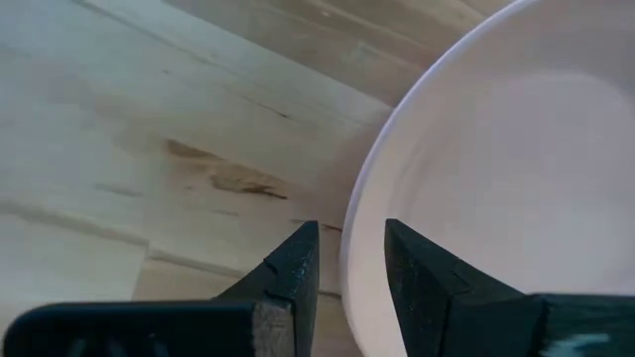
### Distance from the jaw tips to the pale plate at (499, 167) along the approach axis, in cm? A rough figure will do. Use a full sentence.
Only counting the approach direction, the pale plate at (499, 167) is forward of the fingertip plane by 4 cm.

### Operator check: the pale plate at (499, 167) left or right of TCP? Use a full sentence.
Relative to my fingers, the pale plate at (499, 167) is on my right.

